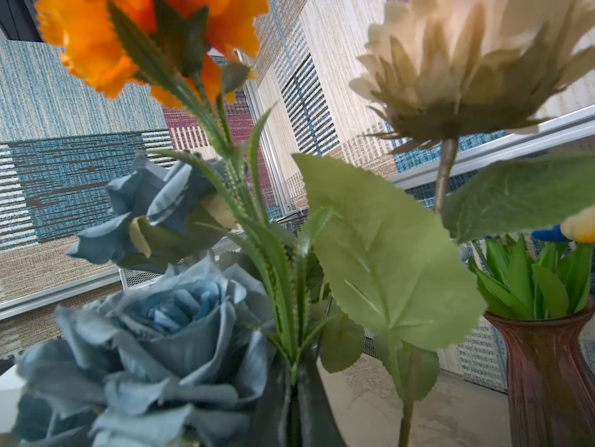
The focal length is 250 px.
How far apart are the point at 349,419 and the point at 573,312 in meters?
0.40

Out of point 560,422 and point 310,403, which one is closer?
point 310,403

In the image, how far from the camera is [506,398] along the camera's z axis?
0.44m

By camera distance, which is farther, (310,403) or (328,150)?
(328,150)

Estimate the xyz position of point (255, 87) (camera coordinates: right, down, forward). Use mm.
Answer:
(-140, -421, 828)

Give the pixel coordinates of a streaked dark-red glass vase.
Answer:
(550,379)

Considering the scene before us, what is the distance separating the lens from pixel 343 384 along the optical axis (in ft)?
1.92

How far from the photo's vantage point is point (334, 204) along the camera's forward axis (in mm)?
107

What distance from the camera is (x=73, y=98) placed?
0.60m

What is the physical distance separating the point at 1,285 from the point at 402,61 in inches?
30.80

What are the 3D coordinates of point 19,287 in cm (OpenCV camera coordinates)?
(-58.3, 12.5, 51.4)

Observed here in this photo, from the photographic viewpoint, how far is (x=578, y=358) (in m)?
0.26

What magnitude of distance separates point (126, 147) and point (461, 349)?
891mm

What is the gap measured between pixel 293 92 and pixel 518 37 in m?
0.67

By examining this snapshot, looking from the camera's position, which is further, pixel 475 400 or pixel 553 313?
pixel 475 400

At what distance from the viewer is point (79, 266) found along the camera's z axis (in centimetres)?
56.9

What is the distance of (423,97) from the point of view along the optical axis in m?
0.10

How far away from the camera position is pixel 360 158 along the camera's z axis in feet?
1.89
